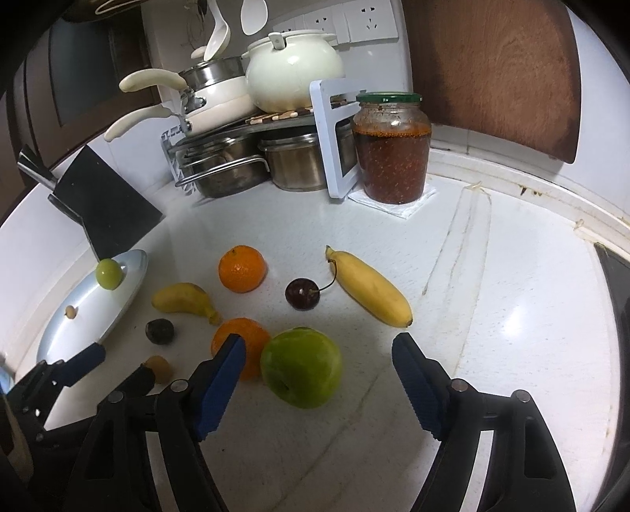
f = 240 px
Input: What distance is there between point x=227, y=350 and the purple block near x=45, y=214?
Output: not visible
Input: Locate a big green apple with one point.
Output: x=301, y=368
